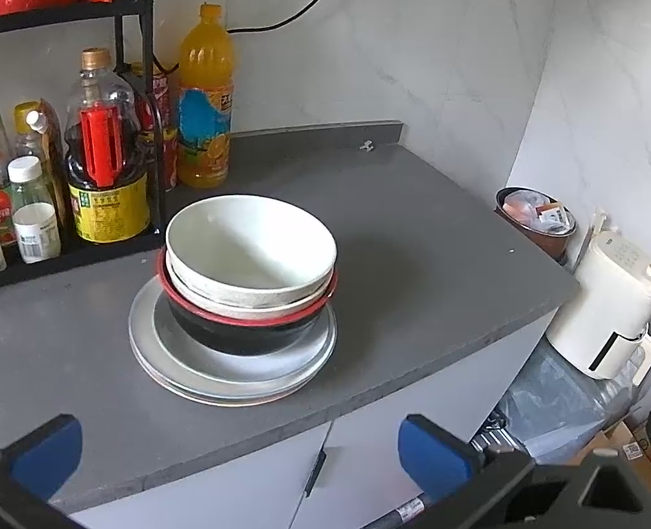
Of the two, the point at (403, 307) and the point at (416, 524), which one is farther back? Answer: The point at (403, 307), by depth.
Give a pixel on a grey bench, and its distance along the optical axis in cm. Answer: (411, 286), 63.9 centimetres
